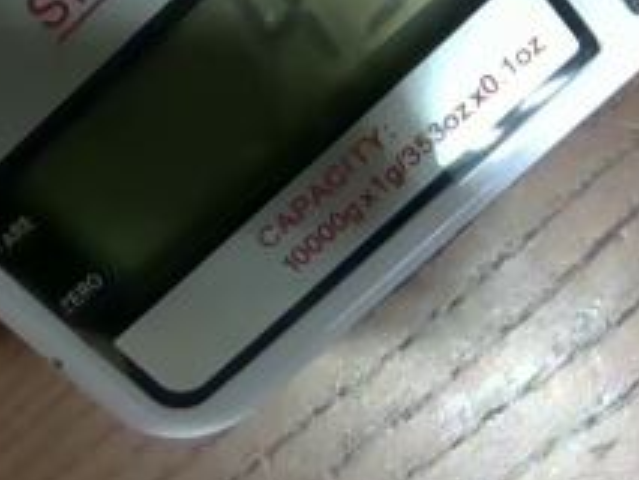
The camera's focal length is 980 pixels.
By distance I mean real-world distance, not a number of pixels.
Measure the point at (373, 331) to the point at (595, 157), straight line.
Straight line: 1.5 inches.
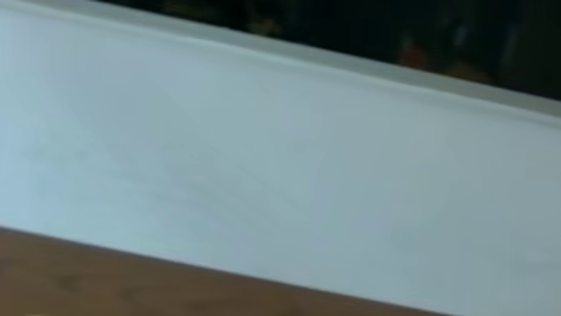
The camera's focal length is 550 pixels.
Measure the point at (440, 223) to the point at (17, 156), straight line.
Straight line: 26.2 inches.
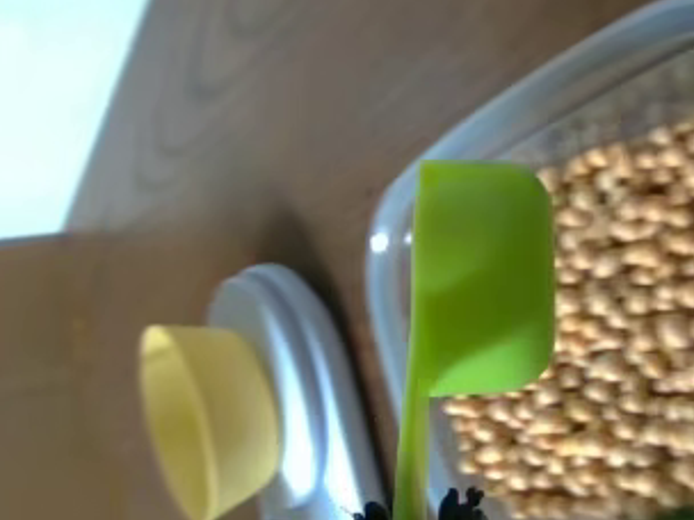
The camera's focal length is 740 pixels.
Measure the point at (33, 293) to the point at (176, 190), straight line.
Straight line: 24.4 inches.
